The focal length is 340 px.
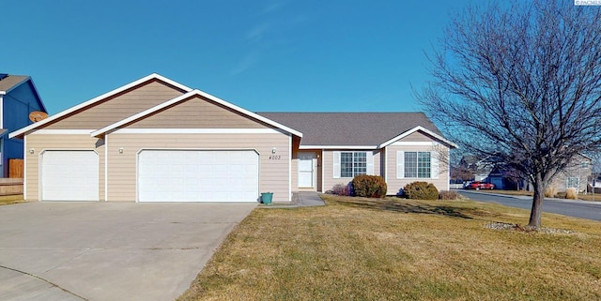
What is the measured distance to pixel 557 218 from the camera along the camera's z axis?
12.7m

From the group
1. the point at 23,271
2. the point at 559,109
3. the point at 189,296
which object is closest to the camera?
the point at 189,296

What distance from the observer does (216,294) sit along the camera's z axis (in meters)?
4.46

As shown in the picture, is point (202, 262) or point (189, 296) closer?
point (189, 296)

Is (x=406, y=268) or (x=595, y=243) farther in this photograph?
(x=595, y=243)

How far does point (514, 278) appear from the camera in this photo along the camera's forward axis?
5.26 meters

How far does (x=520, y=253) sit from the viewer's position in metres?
6.75

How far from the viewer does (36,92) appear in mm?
27344

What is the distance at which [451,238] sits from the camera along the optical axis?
26.4 feet

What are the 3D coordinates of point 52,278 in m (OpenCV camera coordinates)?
(-3.68, 1.89, 5.10)

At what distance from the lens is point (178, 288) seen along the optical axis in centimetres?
475

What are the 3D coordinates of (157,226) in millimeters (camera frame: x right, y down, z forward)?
(-3799, 2018, 9125)

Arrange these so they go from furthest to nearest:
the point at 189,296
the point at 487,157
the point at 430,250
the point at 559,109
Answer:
the point at 487,157 → the point at 559,109 → the point at 430,250 → the point at 189,296

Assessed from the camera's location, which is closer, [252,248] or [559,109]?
[252,248]

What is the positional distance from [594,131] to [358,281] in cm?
761

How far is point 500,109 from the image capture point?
9.52 metres

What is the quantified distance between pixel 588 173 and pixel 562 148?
9.68 m

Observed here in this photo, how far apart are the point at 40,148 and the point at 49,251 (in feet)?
36.6

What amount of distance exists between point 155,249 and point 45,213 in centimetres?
741

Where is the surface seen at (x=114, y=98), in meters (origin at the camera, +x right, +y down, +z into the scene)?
(-8.81, -2.44, 16.27)

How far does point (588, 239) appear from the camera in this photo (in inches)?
328

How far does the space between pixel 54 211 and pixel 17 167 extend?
12124mm

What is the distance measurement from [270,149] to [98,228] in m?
7.23
